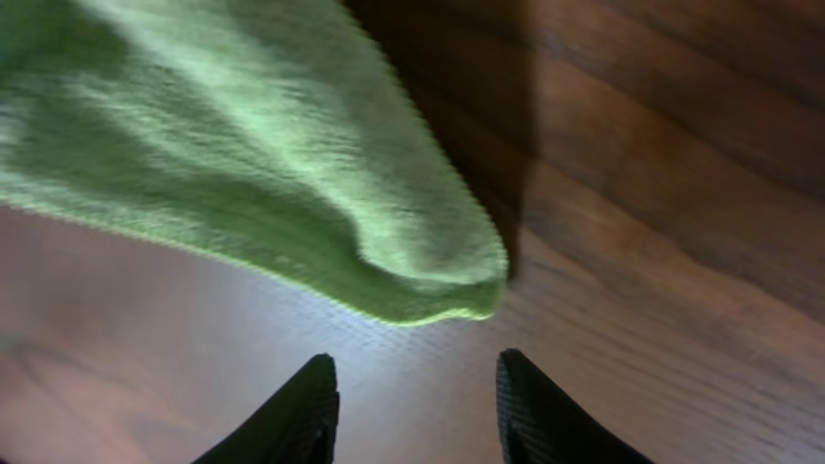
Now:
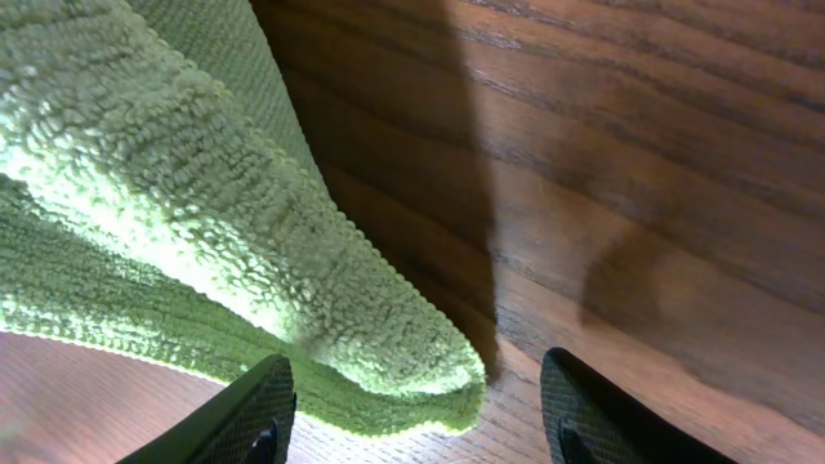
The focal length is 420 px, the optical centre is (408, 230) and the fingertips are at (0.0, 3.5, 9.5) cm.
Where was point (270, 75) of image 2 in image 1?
out of view
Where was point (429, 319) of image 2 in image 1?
[472, 210]
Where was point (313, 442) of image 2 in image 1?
[331, 330]
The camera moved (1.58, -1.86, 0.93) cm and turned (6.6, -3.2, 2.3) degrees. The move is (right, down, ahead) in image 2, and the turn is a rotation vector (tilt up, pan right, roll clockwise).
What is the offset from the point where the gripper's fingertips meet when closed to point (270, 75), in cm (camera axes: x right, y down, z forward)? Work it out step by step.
Match in image 1: out of view, so can't triangulate
Depth by eye: about 10.6 cm
Right of the camera = (x - centre x) * depth / focal length = (270 - 408) * 10.6 / 420 = -3.5 cm
Down from the camera = (y - centre y) * depth / focal length = (75 - 230) * 10.6 / 420 = -3.9 cm
From the fingertips = (right, down, depth) - fingertips = (-3.5, -3.9, 10.6) - (0.0, 3.5, 9.5) = (-3.5, -7.4, 1.1) cm
Between the fingers? no
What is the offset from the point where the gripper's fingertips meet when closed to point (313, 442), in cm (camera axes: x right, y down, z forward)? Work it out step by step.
Match in image 1: (331, 330)
Lens distortion: small
Corrected for the turn = (331, 330) rotated by (-6.6, 3.2, -2.3) degrees = (358, 384)
Shift in y = 384 - 442 = -58 px
Pixels from centre = 384 - 230 = 154 px
Depth = (focal length * move down - pixels from centre * move ahead) / shift = (420 * (-1.86) - 154 * 0.93) / (-58) = (-781.2 - 143.22) / (-58) = -924.42 / (-58) = 15.9 cm
Right of the camera = (x - centre x) * depth / focal length = (313 - 408) * 15.9 / 420 = -3.6 cm
Down from the camera = (y - centre y) * depth / focal length = (442 - 230) * 15.9 / 420 = 8.0 cm
From the fingertips = (right, down, depth) - fingertips = (-3.6, 8.0, 15.9) - (0.0, 3.5, 9.5) = (-3.6, 4.5, 6.4) cm
Between the fingers? no
